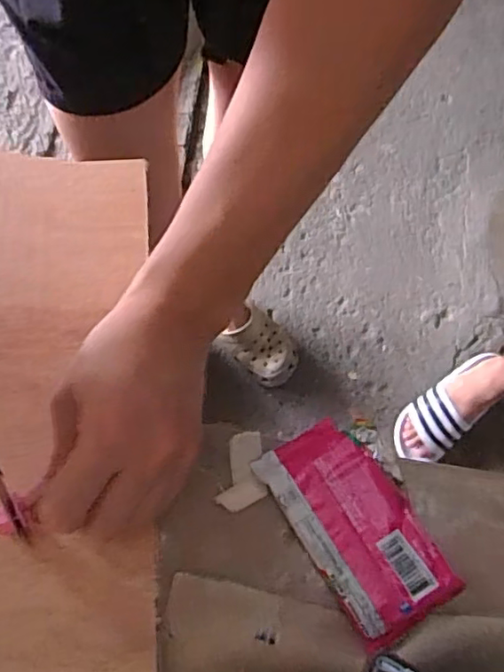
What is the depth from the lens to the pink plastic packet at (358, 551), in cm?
31.3
